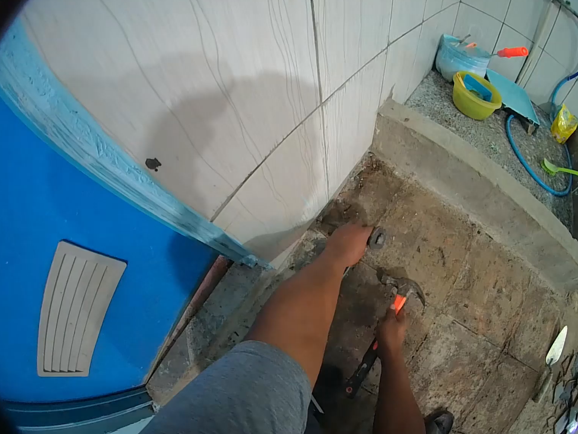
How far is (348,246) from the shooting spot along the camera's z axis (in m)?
0.46

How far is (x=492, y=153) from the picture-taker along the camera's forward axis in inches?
23.02

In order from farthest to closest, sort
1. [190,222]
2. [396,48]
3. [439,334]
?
1. [439,334]
2. [396,48]
3. [190,222]

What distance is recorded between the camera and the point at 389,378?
366 millimetres

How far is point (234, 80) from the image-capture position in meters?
0.18

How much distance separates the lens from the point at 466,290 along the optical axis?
52.6 cm

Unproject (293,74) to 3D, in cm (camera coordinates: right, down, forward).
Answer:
(0.2, -16.5, 23.7)

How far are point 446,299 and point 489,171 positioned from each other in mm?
380

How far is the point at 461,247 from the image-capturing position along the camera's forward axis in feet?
1.88

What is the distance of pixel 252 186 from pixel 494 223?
70.4cm

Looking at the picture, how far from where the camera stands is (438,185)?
24.37 inches

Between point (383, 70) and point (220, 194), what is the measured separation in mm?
458

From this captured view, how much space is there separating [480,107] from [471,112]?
2.11 inches

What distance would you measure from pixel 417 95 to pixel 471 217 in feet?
1.74

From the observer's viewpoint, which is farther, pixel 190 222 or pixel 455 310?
pixel 455 310

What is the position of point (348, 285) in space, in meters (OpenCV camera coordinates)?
(0.161, 0.189, 0.618)

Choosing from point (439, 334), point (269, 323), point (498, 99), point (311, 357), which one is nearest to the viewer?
point (311, 357)

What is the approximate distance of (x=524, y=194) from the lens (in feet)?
1.24

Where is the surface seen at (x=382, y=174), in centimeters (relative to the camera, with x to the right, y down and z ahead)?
(30.5, -14.0, 71.9)

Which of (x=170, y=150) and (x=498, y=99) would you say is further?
(x=498, y=99)

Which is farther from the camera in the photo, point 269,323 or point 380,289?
point 380,289

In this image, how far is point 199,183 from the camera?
228mm

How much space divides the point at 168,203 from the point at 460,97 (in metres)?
0.95
